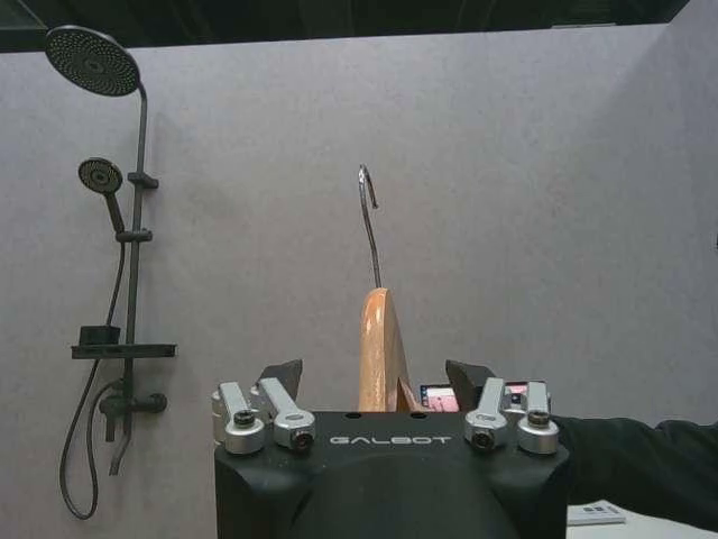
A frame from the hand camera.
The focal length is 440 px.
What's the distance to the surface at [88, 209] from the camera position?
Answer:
The camera is 1475 millimetres from the surface at [88, 209].
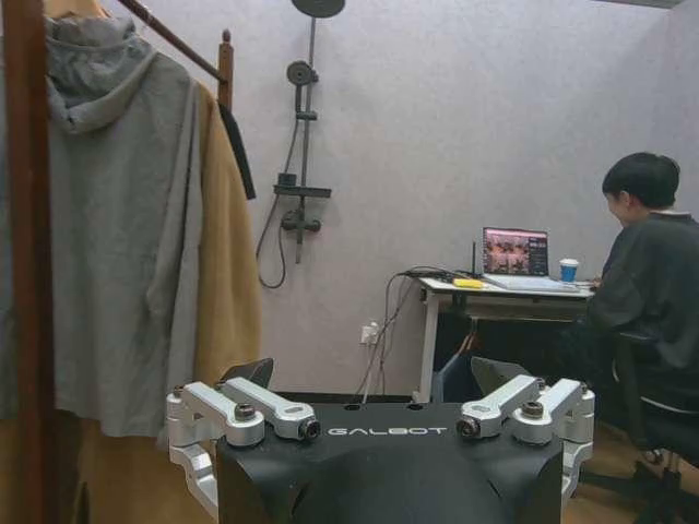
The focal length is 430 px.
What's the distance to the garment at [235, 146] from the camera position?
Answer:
The camera is 863 millimetres from the garment at [235, 146].
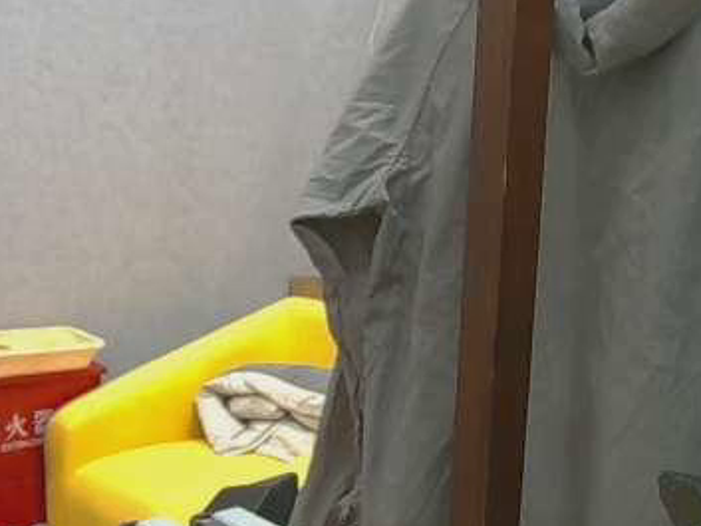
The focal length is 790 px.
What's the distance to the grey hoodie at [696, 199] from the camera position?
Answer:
The camera is 472 millimetres from the grey hoodie at [696, 199].
